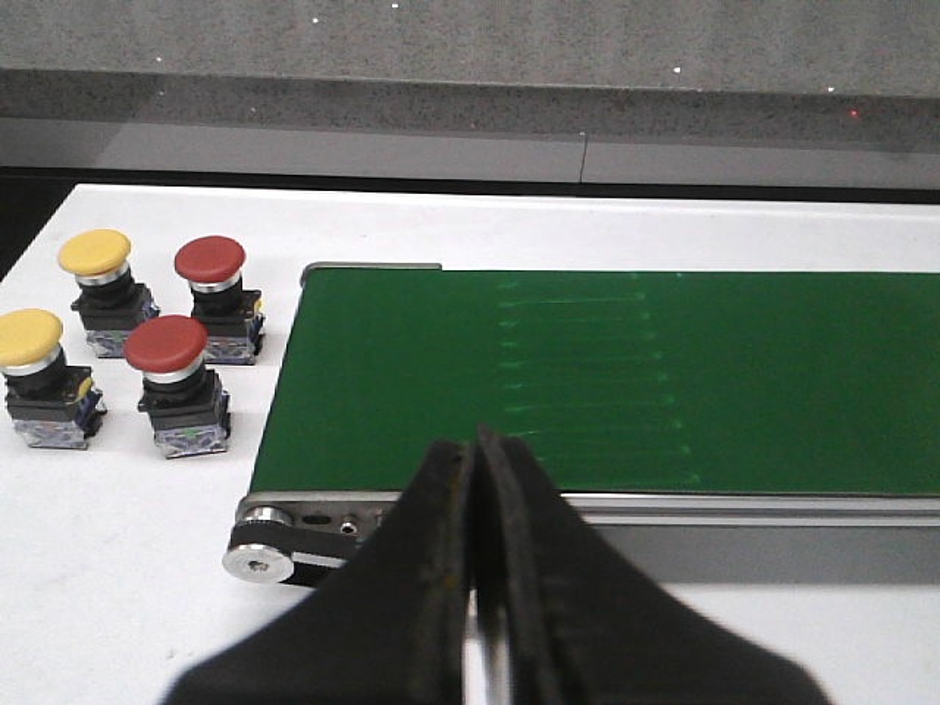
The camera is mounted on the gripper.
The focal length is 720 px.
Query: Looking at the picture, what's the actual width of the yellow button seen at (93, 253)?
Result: The yellow button seen at (93, 253): about 3.8 cm.
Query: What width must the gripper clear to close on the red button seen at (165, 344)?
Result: My estimate is 3.8 cm.
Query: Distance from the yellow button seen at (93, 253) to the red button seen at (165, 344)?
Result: Roughly 9.5 cm.
